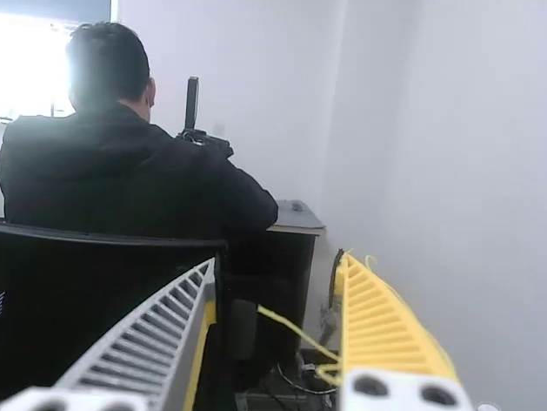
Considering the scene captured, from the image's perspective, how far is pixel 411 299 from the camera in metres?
1.438

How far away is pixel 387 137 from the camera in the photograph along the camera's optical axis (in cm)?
168.0

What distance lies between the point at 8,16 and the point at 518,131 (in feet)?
8.175

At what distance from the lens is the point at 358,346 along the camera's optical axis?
9.6cm

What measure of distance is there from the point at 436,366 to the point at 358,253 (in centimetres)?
175.1

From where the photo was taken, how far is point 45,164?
655 millimetres

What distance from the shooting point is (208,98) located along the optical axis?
1724 mm

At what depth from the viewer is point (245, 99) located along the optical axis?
5.716 feet

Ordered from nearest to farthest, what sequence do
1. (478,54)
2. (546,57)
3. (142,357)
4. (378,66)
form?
(142,357) < (546,57) < (478,54) < (378,66)

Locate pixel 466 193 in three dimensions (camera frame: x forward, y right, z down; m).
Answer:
(1.175, 0.566, -0.035)

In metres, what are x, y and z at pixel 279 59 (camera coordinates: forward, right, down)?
(1.717, 0.026, -0.635)

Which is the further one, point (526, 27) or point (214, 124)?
point (214, 124)

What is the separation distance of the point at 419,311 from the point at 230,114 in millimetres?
1102

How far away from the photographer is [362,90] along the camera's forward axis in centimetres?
169.8

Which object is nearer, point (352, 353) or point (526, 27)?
point (352, 353)

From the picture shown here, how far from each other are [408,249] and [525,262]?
549mm

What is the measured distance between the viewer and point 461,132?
121.9 centimetres

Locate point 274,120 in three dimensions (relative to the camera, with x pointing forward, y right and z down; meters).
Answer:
(1.775, 0.004, -0.383)

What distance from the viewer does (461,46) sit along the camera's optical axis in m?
1.252

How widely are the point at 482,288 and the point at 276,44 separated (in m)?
1.235

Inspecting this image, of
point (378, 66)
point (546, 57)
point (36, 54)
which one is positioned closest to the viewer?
point (546, 57)

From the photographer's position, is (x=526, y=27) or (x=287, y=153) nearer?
(x=526, y=27)

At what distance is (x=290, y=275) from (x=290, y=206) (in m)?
0.330
